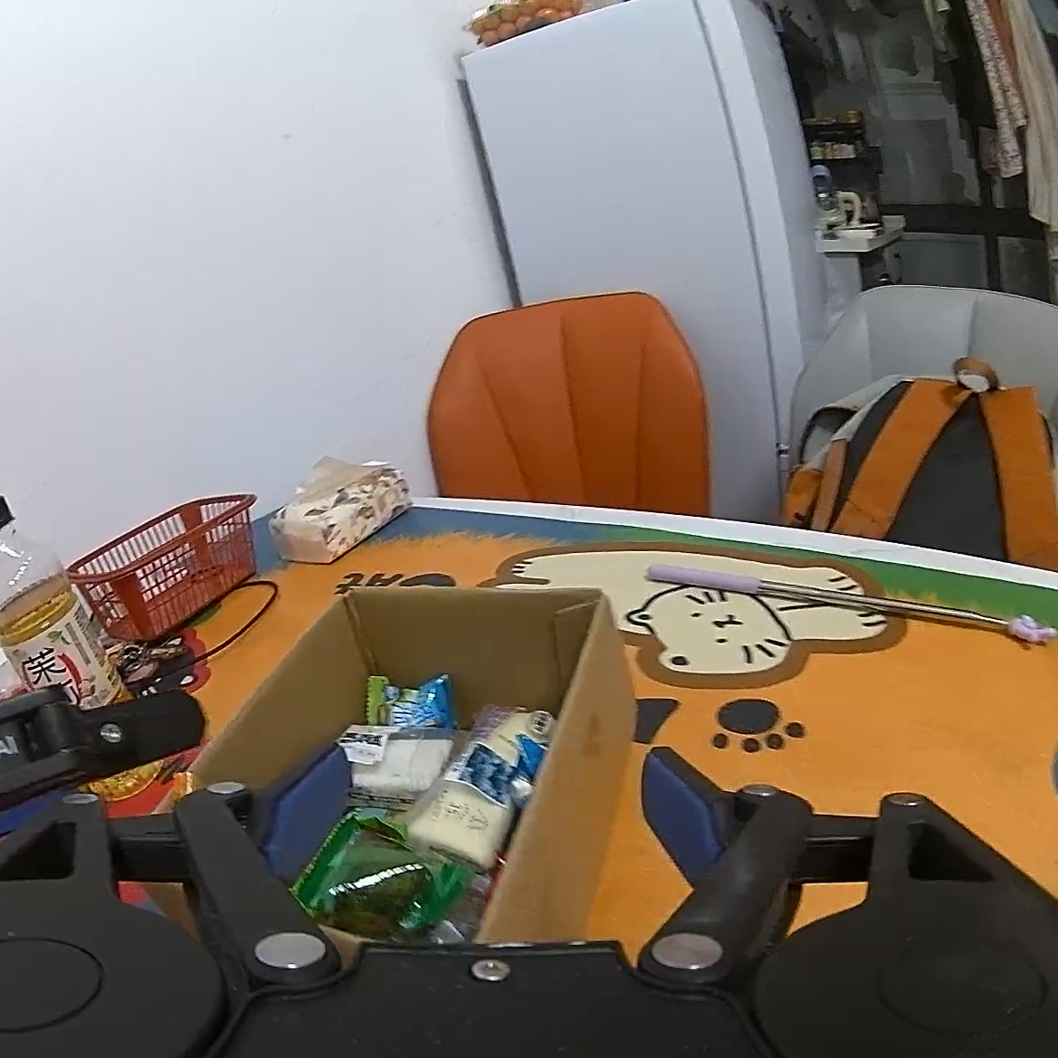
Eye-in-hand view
The backpack at (x=942, y=466) and the snacks at (x=462, y=784) differ in depth, and the closer of them is the snacks.
Between the table at (x=879, y=720) and the red basket at (x=174, y=566), the greater distance from the camera belongs to the red basket.
Of the orange chair at (x=572, y=403) and the tissue pack at (x=346, y=513), the one in front from the camera's view is the tissue pack.
Measured along its longest side, the tissue pack at (x=346, y=513) is about 158 millimetres.
The breadth of the tissue pack at (x=346, y=513) is about 92 millimetres.
